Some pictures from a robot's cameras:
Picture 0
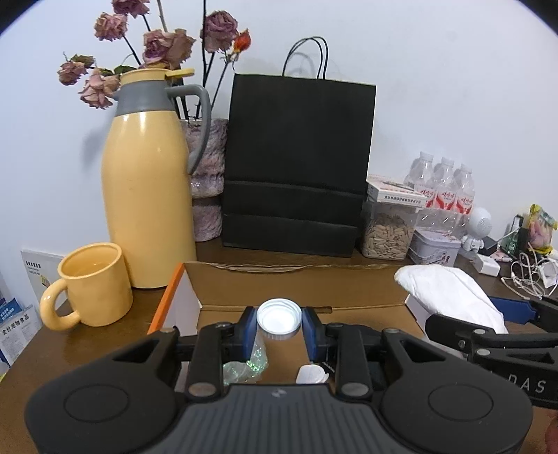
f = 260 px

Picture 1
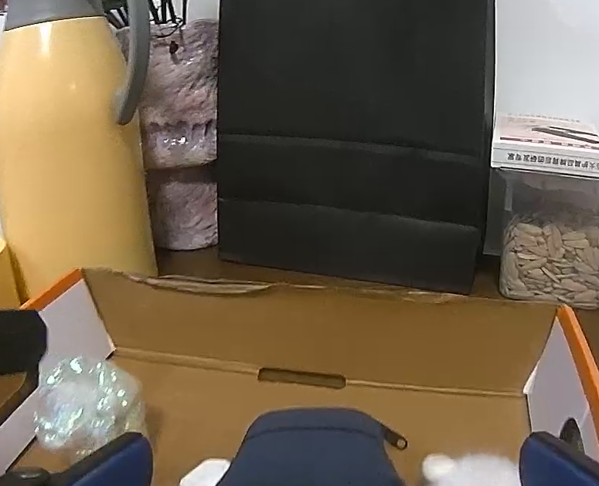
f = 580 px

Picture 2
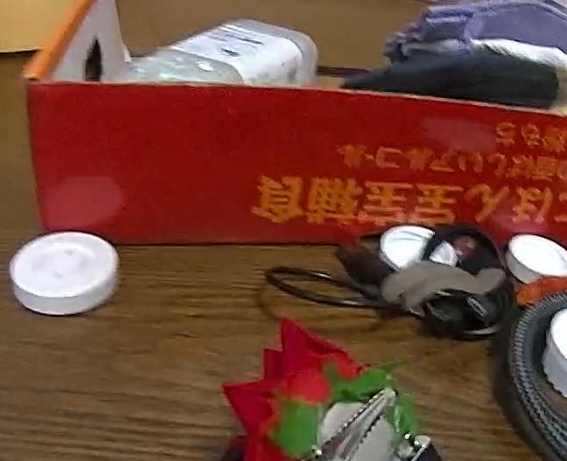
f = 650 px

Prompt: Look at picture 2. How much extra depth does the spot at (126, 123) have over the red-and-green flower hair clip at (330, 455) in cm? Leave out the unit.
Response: 10.8

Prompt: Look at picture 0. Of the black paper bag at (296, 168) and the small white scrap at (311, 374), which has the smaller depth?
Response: small white scrap

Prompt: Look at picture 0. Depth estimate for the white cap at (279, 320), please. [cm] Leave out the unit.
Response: 13.4

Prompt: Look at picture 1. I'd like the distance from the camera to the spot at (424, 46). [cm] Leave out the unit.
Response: 44.5

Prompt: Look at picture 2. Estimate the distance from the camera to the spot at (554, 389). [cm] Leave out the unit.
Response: 21.0

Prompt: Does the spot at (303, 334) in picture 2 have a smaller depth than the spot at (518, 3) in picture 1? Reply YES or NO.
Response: YES

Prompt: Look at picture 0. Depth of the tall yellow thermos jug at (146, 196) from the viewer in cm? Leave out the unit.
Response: 29.8

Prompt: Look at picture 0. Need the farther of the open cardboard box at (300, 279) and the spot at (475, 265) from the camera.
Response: spot at (475, 265)

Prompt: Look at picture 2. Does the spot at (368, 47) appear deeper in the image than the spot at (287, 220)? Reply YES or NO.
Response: YES

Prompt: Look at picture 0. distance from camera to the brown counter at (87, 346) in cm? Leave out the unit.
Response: 23.2

